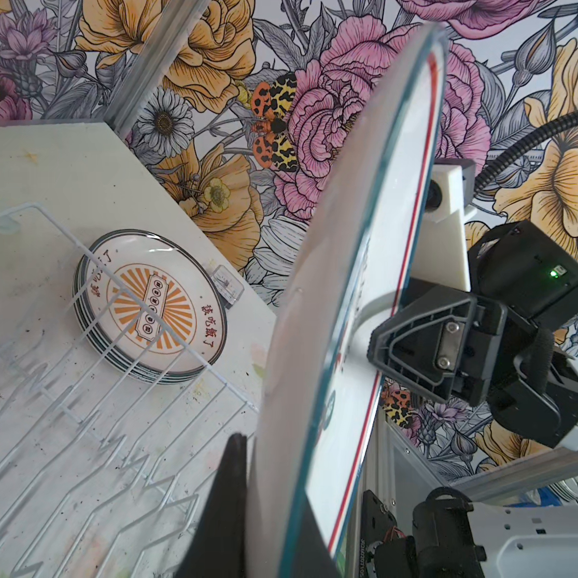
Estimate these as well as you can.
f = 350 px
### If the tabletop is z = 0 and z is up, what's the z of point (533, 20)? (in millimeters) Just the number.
559

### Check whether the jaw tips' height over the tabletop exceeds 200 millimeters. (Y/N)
Y

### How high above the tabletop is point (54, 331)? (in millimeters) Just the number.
0

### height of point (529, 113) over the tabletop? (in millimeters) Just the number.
493

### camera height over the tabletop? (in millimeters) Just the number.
350

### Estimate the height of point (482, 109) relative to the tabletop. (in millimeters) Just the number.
454

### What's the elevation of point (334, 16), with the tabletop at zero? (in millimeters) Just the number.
386

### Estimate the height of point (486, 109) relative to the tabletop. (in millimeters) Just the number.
458

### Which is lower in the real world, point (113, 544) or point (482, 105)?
point (113, 544)

